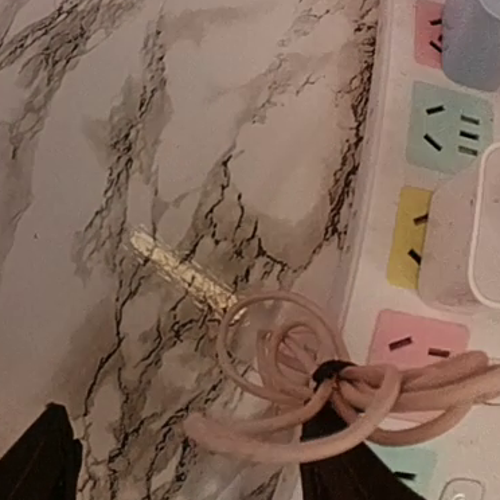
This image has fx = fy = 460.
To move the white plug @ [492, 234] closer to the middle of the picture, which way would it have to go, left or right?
left

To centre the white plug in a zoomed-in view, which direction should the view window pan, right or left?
right

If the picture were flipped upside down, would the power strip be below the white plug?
yes

